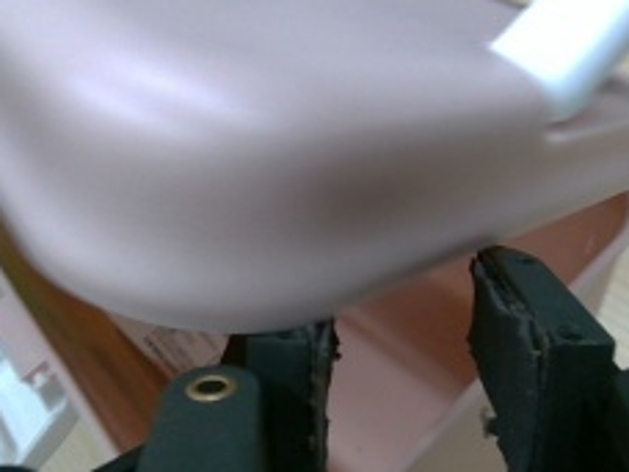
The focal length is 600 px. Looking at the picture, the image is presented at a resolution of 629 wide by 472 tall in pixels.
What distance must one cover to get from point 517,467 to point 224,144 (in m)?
0.058

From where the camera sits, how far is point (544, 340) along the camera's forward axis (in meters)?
0.074

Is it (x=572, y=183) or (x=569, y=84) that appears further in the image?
(x=572, y=183)

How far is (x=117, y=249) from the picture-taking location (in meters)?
0.093

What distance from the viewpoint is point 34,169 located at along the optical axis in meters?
0.101

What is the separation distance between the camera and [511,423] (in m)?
0.083

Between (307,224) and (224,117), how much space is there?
1.7cm

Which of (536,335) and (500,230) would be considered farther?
(500,230)

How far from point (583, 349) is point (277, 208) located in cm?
4.2

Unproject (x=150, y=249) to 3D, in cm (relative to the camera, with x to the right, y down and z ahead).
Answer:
(-2.5, 0.2, 9.2)

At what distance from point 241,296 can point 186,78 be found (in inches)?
1.09

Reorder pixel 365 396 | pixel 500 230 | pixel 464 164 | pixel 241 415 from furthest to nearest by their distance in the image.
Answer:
pixel 365 396 → pixel 500 230 → pixel 464 164 → pixel 241 415

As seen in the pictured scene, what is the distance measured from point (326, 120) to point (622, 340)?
9.56 inches

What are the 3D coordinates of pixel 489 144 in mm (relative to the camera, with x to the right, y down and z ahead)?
(28, -14, 94)

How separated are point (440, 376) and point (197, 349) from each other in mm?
118

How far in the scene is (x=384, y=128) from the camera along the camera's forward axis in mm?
80

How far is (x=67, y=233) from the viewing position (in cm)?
9.7

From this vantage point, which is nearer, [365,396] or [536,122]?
[536,122]

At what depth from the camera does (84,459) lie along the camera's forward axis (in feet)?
0.951

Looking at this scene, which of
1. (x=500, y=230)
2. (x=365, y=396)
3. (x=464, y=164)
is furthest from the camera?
(x=365, y=396)

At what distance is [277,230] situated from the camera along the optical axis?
7.6 centimetres

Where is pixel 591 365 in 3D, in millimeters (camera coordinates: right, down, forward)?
(35, 16, 72)

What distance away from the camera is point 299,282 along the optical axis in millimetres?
80
